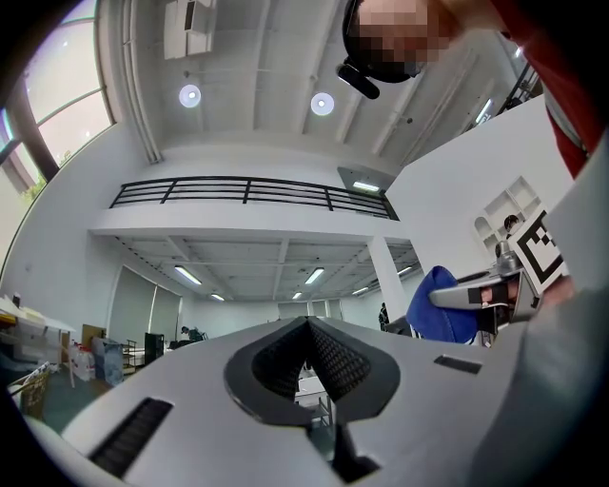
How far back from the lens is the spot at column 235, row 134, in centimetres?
299.0 cm.
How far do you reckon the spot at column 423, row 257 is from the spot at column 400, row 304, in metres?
1.171 m.
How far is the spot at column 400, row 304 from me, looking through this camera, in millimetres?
1794 mm.
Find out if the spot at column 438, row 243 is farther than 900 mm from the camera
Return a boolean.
True
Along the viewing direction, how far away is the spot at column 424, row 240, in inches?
89.1 in.
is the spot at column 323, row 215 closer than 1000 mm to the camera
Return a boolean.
False
